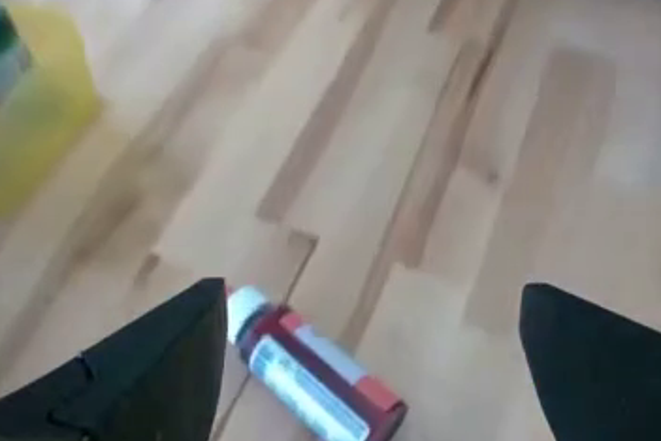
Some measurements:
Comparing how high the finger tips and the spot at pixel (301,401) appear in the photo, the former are higher.
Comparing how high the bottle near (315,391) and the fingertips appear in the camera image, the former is lower.
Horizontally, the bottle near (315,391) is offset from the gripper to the left.
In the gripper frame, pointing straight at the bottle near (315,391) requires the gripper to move down.
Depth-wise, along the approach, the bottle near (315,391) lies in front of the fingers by 5 inches.
